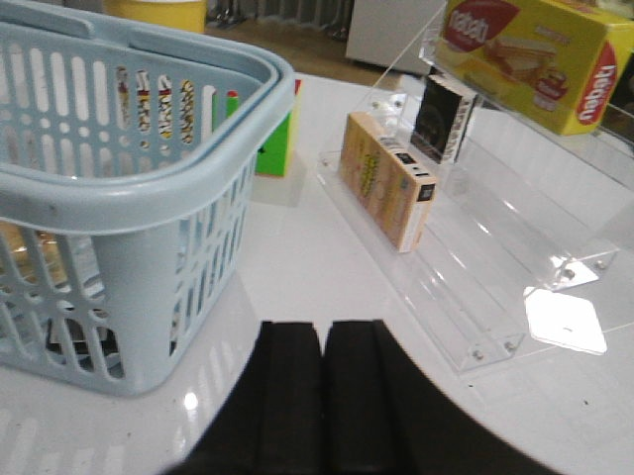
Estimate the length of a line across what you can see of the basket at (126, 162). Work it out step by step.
Physical size ≈ 26.7 cm
Edges: (79, 385), (151, 24)
Size in the image = √((151 - 79)² + (385 - 24)²) = 368 px
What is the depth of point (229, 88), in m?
0.377
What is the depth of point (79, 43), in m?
0.390
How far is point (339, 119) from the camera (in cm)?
75.2
